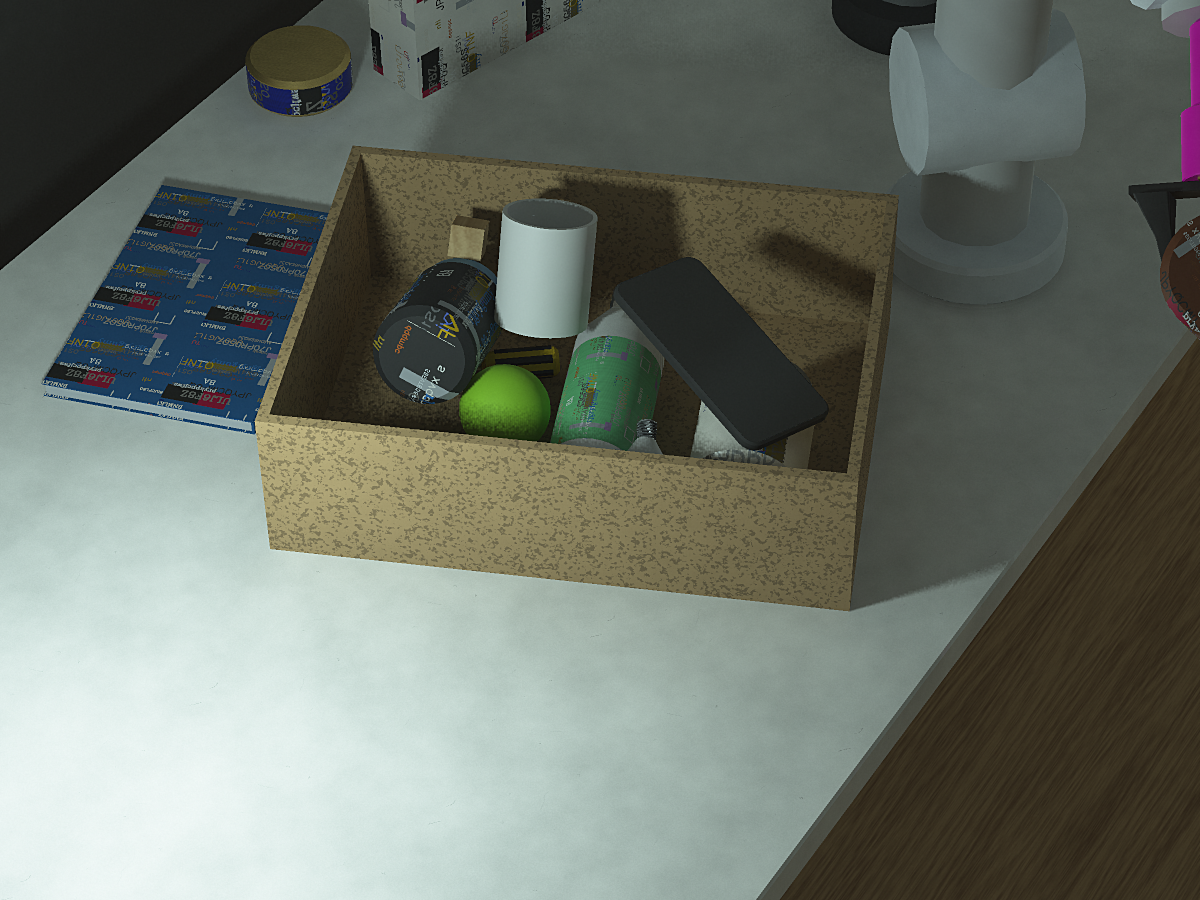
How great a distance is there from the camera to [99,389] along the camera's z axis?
220.6 centimetres

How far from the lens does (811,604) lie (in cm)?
205.5

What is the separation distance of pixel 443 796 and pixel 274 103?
73.0 centimetres

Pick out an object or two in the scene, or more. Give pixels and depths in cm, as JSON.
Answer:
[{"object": "mug", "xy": [545, 268], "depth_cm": 211.8}, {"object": "book", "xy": [192, 311], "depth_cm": 226.7}]

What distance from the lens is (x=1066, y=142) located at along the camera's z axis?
7.250ft

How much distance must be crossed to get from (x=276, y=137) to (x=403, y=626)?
552mm

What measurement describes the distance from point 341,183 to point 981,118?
18.17 inches

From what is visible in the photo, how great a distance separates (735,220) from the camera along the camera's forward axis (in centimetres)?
221.6

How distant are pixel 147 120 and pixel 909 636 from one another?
94.1 centimetres

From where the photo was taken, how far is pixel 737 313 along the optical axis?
2.12m

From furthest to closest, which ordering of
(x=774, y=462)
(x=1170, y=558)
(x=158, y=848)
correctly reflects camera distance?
(x=1170, y=558) → (x=774, y=462) → (x=158, y=848)

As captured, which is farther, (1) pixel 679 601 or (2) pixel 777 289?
(2) pixel 777 289

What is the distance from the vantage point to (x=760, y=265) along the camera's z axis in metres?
2.24

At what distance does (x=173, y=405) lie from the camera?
86.31 inches

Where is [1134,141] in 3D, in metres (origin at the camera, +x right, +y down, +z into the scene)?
(0.424, -0.245, 2.424)

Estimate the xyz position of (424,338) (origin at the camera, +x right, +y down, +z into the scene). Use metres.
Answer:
(-0.121, -0.077, 2.111)

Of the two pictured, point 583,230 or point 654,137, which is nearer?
point 583,230

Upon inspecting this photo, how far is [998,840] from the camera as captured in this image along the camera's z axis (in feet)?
10.00
